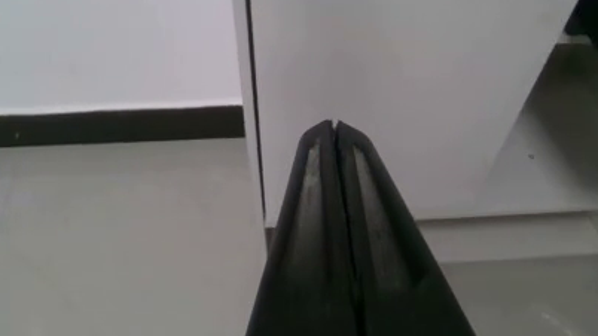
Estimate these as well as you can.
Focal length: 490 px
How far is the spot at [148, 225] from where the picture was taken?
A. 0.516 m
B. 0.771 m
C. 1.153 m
B. 0.771 m

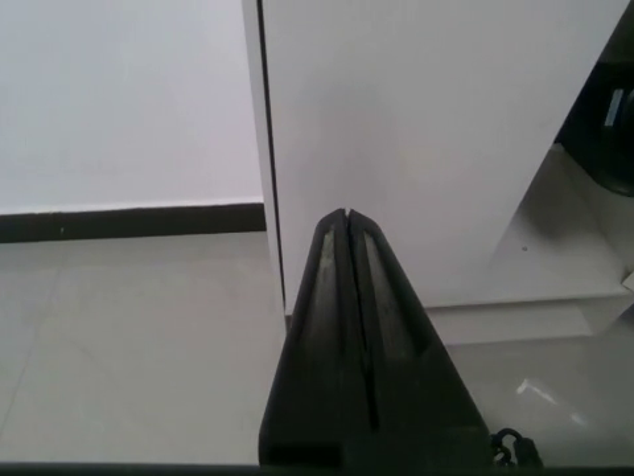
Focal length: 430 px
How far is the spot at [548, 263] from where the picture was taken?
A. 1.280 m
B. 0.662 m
B. 0.662 m

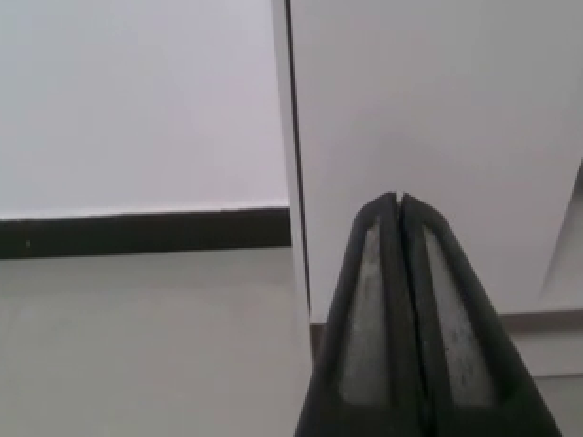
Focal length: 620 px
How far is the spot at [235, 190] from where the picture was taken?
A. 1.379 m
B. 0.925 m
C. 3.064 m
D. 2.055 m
B. 0.925 m

